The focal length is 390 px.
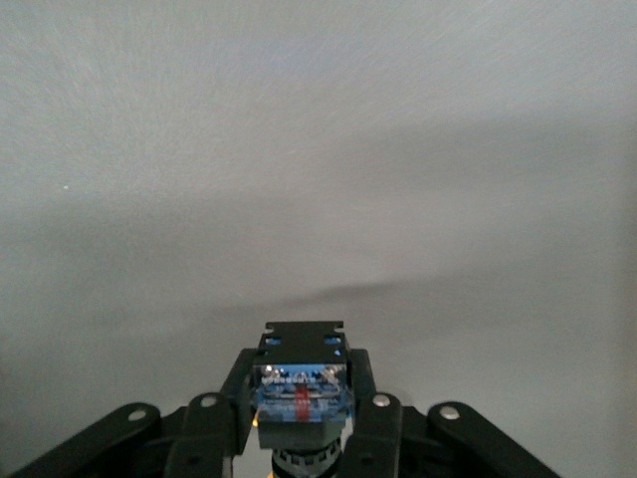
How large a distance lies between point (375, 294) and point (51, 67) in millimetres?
188

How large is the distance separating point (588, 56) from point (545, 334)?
0.15 meters

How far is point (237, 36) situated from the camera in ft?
0.55

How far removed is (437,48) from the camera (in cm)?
17.5

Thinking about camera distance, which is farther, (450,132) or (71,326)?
(71,326)

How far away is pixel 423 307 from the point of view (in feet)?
0.71

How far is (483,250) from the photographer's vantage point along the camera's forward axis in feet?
0.69

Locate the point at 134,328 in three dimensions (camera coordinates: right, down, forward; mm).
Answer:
(-103, 48, 211)

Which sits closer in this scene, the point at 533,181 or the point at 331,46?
the point at 331,46

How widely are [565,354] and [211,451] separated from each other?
231mm

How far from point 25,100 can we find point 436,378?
25.9 cm

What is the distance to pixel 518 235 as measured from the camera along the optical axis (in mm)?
208

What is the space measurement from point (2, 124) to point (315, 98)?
0.14 m

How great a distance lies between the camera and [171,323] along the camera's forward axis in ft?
0.69

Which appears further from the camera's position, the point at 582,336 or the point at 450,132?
the point at 582,336

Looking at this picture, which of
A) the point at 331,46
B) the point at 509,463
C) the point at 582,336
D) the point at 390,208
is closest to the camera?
the point at 509,463

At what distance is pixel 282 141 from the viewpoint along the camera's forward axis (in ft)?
0.60

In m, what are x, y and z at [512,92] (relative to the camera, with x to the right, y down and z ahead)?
(0.092, -0.071, 0.184)

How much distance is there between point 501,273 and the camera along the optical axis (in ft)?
0.70

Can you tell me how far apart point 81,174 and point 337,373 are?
15.2 centimetres

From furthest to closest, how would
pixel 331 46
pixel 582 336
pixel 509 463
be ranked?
pixel 582 336, pixel 331 46, pixel 509 463

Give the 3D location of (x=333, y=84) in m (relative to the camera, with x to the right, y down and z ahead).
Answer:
(0.006, -0.072, 0.178)

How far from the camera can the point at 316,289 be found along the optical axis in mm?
210
